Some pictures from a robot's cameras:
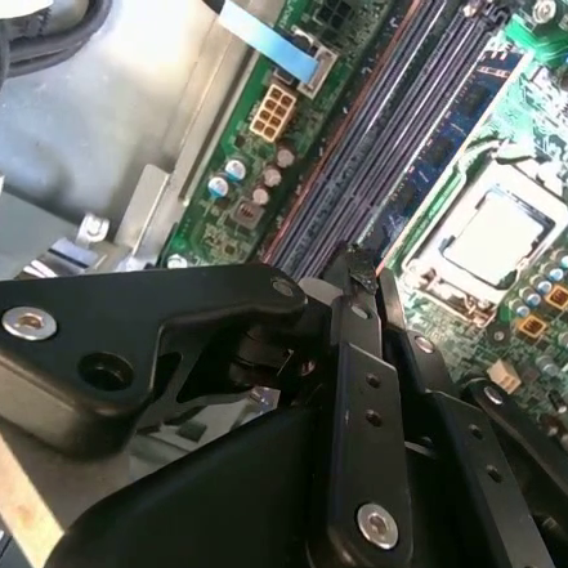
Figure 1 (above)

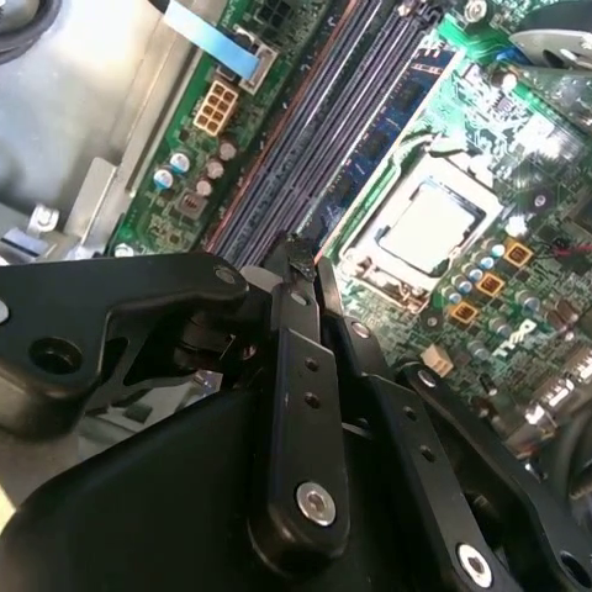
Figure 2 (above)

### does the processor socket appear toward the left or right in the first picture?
right

